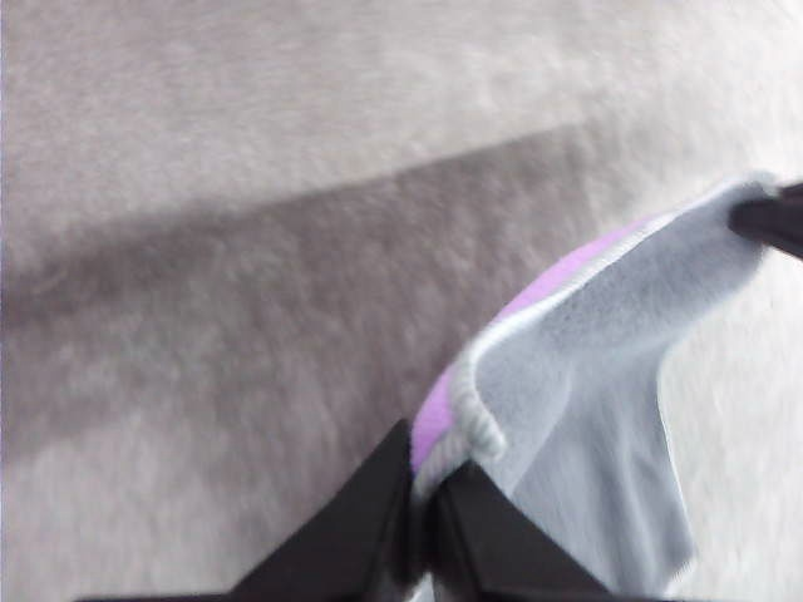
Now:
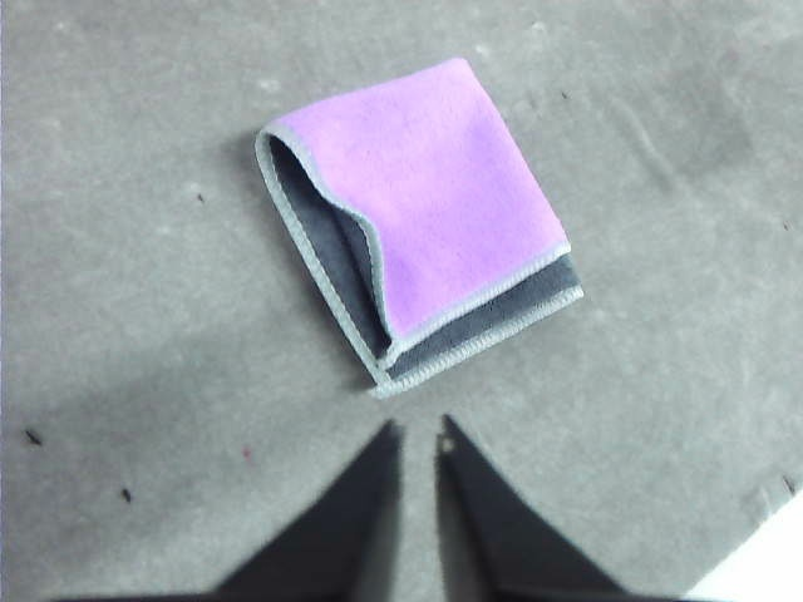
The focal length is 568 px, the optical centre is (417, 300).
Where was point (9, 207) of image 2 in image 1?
out of view
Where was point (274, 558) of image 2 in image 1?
on the gripper
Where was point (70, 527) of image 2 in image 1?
out of view
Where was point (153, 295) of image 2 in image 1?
out of view
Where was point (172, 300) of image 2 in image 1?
out of view
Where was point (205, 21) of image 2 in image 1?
[165, 519]
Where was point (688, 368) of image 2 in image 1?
out of view
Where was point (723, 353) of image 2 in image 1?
out of view
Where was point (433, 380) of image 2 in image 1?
out of view
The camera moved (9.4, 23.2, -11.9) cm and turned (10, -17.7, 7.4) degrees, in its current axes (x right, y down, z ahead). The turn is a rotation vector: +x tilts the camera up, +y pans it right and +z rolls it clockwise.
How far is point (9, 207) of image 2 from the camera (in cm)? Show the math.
In image 1: out of view, so can't triangulate
Depth ~ 22.7 cm
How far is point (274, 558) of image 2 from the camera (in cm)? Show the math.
In image 1: it moves with the camera, so can't triangulate
Depth ~ 7.5 cm
